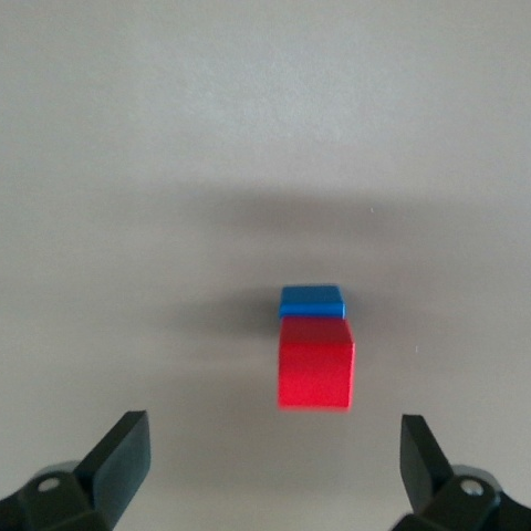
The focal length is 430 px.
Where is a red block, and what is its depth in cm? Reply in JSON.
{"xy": [318, 347], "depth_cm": 26.9}
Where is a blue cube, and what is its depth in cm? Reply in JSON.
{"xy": [302, 301], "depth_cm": 33.5}
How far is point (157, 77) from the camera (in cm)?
32.2
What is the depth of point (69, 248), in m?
0.355
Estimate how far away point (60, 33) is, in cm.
31.2
